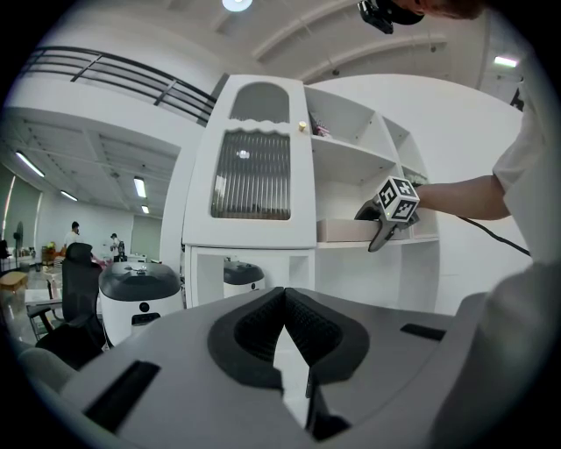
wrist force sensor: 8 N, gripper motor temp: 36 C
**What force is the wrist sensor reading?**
8 N

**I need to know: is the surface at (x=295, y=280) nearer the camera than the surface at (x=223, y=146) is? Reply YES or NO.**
NO

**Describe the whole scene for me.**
A fisheye view from a gripper faces a white cabinet with a ribbed glass door and open shelves. On the right, a person's arm reaches toward the shelves with a handheld device carrying a cube of black and white markers. On the left, a bright office-like space has a black office chair and people in the background.

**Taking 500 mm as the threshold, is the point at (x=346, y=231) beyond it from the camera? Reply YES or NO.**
NO

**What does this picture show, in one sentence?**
A wide-angle gripper view of a white cabinet in a bright indoor space, with someone holding a marker-covered device by its shelves.

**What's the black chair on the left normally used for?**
Sitting at a desk

